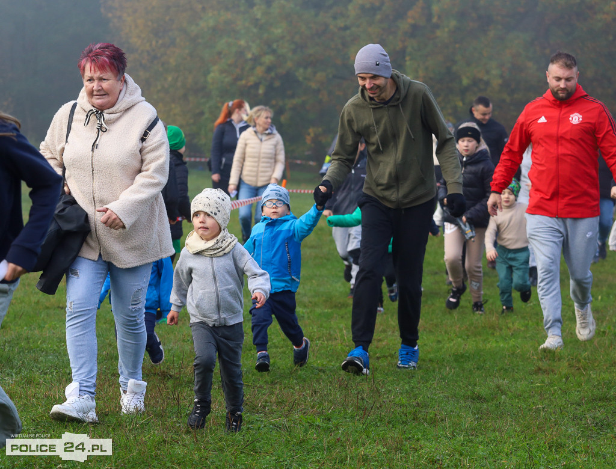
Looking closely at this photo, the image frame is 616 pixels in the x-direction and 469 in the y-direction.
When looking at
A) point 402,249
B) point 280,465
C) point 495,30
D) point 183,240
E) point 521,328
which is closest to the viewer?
point 280,465

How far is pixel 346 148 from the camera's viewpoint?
13102mm

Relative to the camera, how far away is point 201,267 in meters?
9.51

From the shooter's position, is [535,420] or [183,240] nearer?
[535,420]

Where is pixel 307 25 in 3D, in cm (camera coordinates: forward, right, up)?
(7769, -1, 1027)

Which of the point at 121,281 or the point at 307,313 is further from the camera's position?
the point at 307,313

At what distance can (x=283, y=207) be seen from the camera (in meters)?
13.3

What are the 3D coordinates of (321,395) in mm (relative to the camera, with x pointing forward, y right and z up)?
(11070, 95, -1127)

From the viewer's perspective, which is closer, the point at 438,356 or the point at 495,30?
the point at 438,356

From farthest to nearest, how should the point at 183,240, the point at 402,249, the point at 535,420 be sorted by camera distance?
1. the point at 183,240
2. the point at 402,249
3. the point at 535,420

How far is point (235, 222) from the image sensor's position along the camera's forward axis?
132 feet

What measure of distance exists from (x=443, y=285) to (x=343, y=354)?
8994 mm

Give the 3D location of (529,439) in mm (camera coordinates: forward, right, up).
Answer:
(9305, 1305, -1209)

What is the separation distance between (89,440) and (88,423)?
0.76 m

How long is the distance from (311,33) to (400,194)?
65695 millimetres

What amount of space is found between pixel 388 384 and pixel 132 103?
11.2 ft

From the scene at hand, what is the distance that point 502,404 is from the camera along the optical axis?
36.4ft

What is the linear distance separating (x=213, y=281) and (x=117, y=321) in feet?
2.90

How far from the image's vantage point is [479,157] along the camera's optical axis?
18.2 m

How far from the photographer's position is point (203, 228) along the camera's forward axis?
31.5ft

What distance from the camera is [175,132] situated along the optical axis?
1598 cm

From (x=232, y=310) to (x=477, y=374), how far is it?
4.03 m

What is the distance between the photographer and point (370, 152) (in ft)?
41.8
